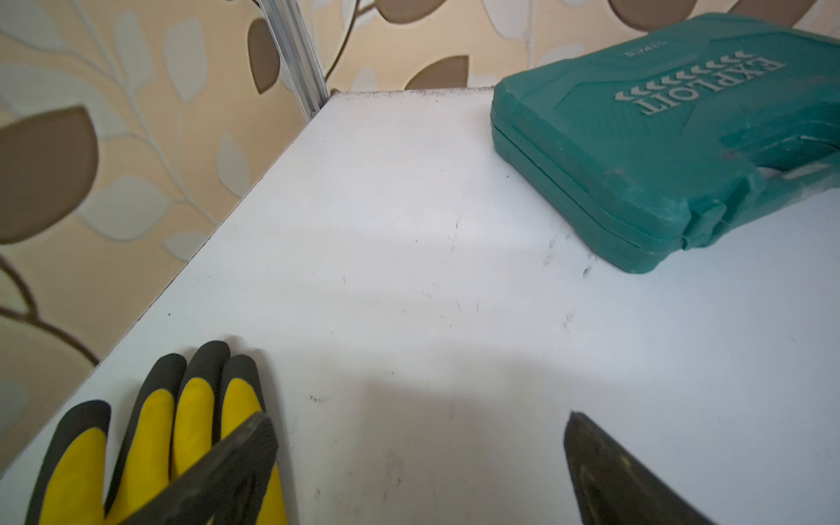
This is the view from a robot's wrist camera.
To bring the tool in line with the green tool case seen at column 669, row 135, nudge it right.
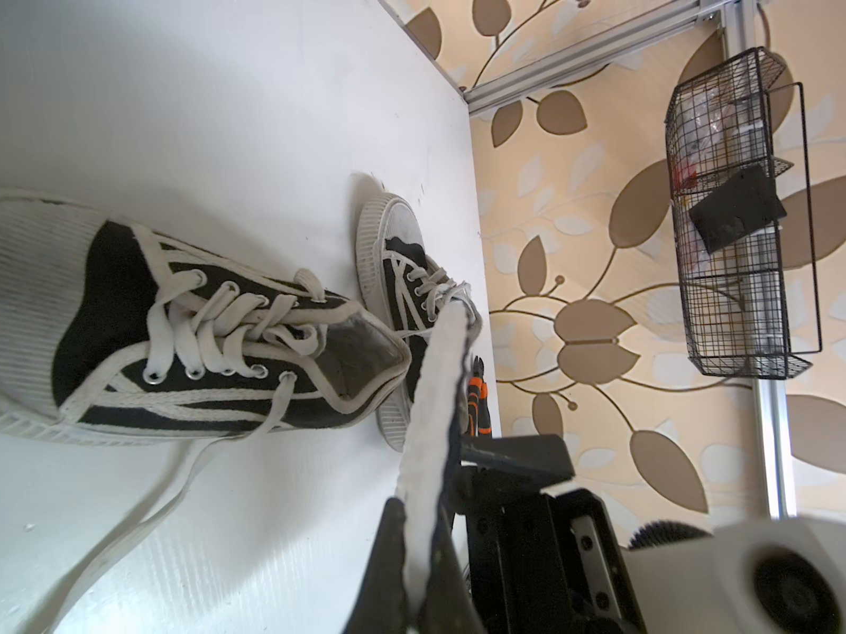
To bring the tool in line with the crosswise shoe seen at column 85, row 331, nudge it left.
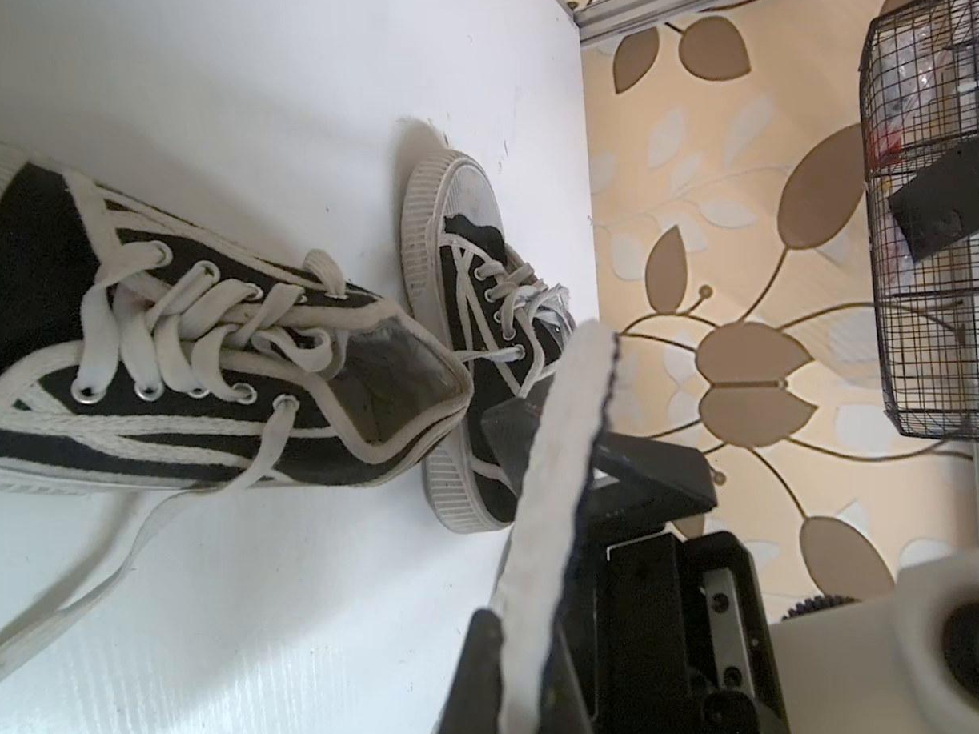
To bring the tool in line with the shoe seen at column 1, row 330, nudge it left.
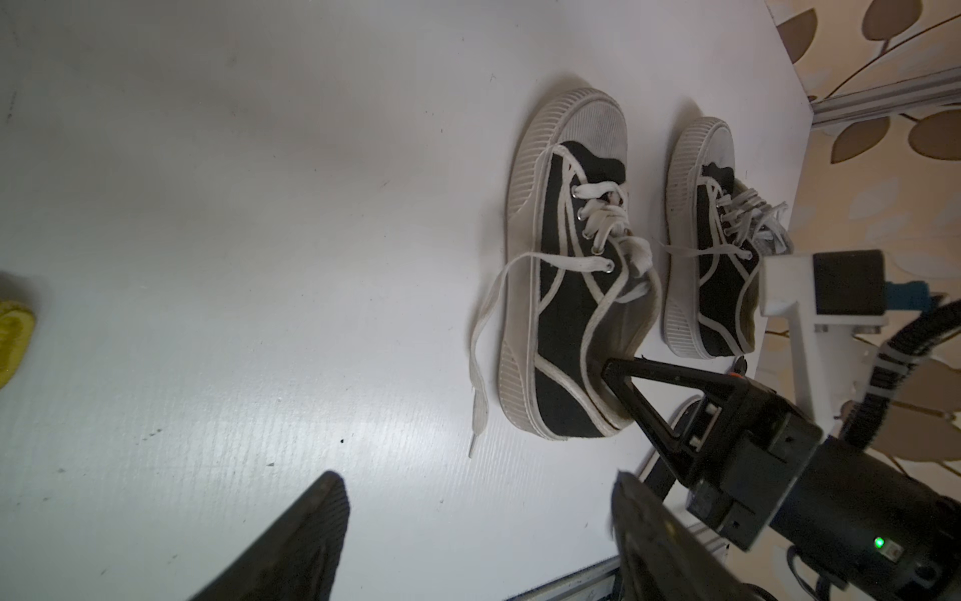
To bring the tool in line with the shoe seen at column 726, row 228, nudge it right.
